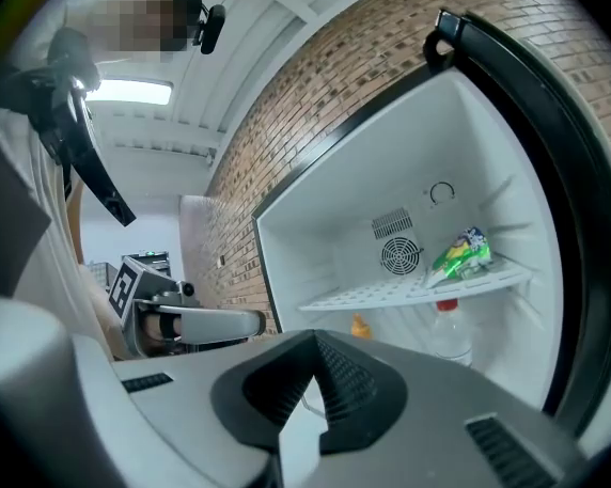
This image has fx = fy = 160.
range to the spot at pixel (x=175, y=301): 5.8 inches
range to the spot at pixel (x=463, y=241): 5.8 inches
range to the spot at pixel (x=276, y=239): 13.2 inches
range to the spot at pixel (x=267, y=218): 12.3 inches
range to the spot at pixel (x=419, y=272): 10.6 inches
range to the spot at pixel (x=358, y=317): 9.5 inches
